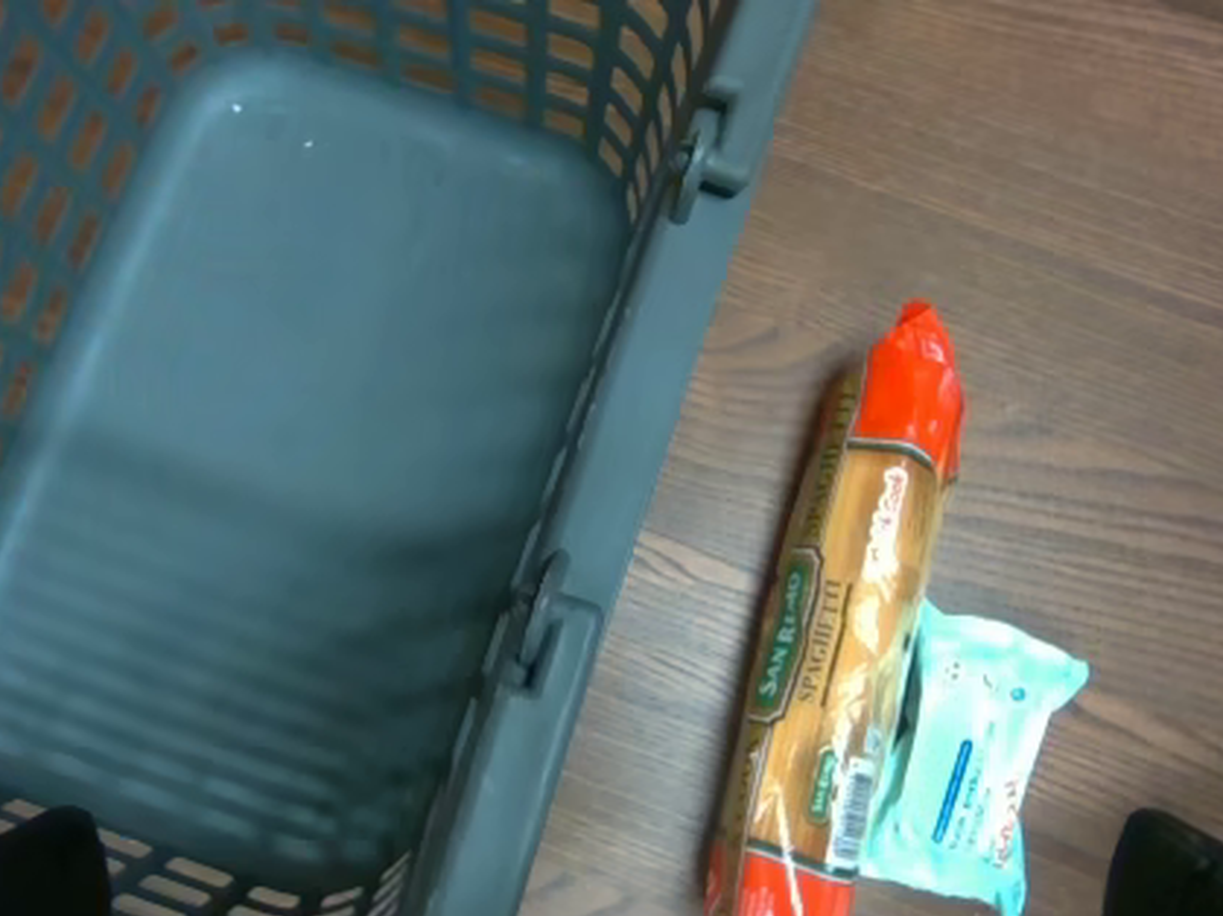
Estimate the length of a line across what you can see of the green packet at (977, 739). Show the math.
Actual size ≈ 12.2 cm
Opposite edges: (935, 891), (1009, 627)
Apparent size = √((1009 − 935)² + (891 − 627)²) = 274 px
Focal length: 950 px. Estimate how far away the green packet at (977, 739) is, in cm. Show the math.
Distance = focal length × actual size / apparent size = 950 × 12.2 / 274 = 42.3 cm
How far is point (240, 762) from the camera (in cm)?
41.2
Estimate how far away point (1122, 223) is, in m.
0.495
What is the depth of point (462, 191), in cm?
45.5
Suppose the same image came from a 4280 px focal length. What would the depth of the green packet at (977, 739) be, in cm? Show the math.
Distance = focal length × actual size / apparent size = 4280 × 12.2 / 274 = 190.6 cm
